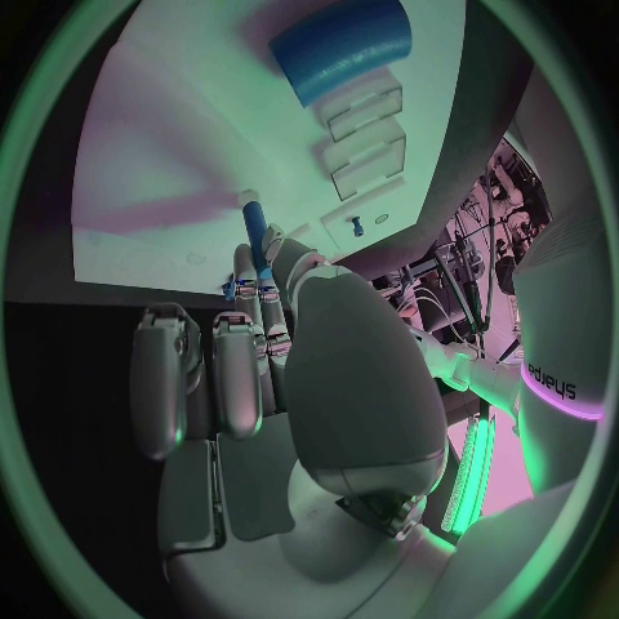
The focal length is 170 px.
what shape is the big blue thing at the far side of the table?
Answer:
a curved cylinder
At what distance from the camera does pixel column 346, row 125 appear?
Answer:
9.1 centimeters
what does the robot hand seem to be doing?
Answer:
gripping a blue stick-like part at the table
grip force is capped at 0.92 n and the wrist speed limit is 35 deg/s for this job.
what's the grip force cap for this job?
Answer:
the grip force is capped at 0.92 n.
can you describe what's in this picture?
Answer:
a grey robot hand holds a thin blue piece over a pale table with a larger blue object and some clear box-like pieces on it, with a robot arm and cluttered gear off to the right.
